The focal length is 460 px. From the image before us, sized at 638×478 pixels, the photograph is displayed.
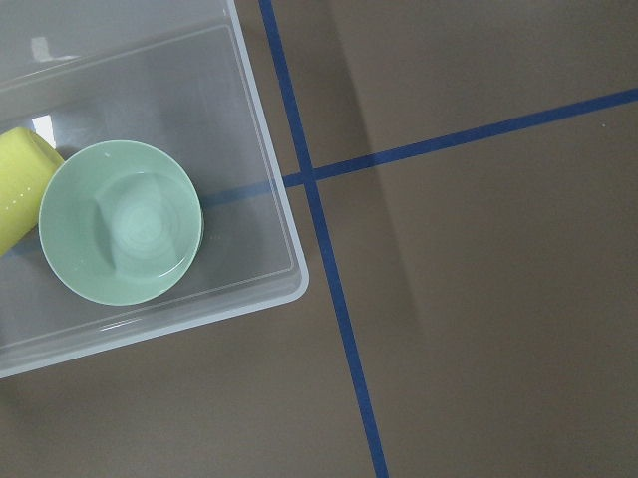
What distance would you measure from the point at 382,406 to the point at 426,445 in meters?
0.047

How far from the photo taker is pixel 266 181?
1.249 ft

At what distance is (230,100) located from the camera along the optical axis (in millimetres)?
382

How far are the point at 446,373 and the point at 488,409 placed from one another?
4.5 cm

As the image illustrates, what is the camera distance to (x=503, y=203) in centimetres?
37.6

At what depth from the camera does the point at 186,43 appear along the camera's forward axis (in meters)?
0.384

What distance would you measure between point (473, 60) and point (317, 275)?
0.712 ft

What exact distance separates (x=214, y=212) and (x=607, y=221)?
0.319m

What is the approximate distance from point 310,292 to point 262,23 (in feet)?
0.742

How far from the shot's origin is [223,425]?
0.379 m

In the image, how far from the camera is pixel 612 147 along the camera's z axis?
374 millimetres

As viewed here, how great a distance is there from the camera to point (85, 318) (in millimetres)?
383

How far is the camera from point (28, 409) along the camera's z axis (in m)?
0.384

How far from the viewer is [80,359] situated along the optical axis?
38.4 centimetres

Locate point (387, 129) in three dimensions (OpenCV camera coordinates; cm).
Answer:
(5.6, -9.2, 38.0)

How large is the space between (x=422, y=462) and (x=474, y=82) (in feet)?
1.024

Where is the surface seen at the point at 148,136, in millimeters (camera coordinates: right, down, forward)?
(-142, -87, 385)

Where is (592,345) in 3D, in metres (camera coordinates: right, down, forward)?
(0.220, 0.083, 0.372)
